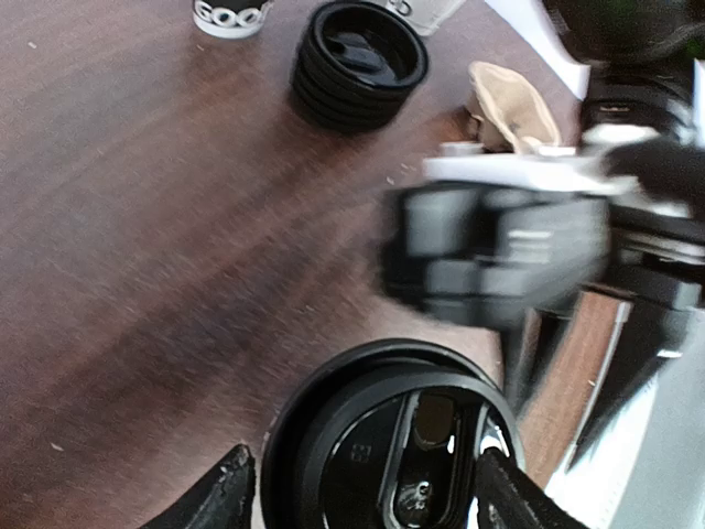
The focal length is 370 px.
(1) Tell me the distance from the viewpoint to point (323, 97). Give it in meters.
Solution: Looks like 0.225 m.
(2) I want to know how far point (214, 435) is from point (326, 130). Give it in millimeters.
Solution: Approximately 221 mm.
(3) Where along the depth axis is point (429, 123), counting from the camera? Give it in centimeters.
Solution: Roughly 31.2 cm.
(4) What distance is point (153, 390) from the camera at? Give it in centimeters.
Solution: 17.1 cm or so.
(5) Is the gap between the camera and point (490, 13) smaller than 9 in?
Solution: No
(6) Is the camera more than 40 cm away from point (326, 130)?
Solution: No
